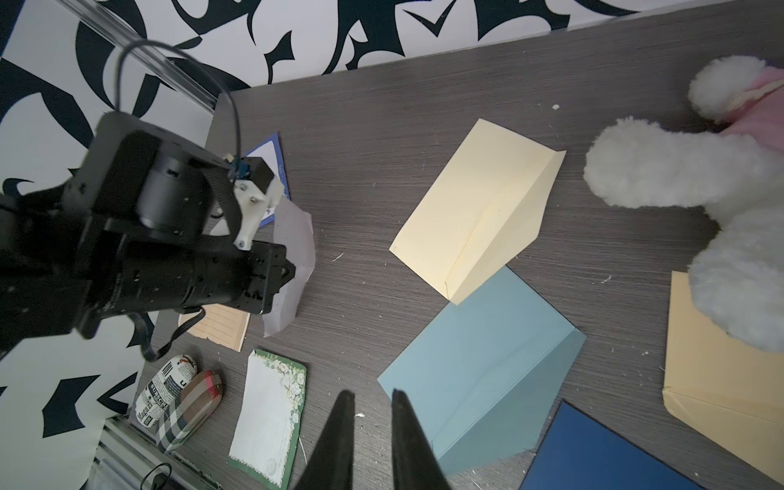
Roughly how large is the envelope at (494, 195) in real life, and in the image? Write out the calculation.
Real size ≈ 21.9 cm
Edges: (431, 285), (533, 141)
Size in pixels = √((533 - 431)² + (285 - 141)²) = 176 px
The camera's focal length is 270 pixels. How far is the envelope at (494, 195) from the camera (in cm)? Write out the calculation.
Depth = focal length · real size / size in pixels = 270 · 21.9 / 176 = 33.6 cm
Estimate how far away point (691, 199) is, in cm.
22.3
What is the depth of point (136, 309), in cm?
18.6
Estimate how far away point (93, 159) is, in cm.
15.8
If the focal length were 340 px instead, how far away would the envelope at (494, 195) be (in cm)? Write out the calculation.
Depth = focal length · real size / size in pixels = 340 · 21.9 / 176 = 42.3 cm
